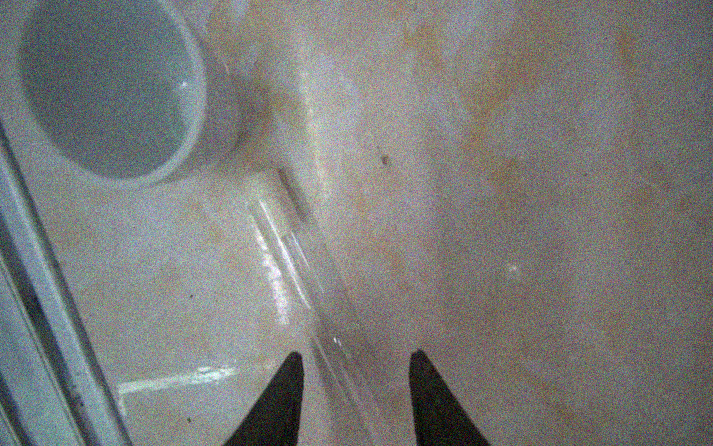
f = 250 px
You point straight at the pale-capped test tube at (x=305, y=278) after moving two centimetres to the left and two centimetres up.
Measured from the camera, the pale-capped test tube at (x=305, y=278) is ten centimetres away.
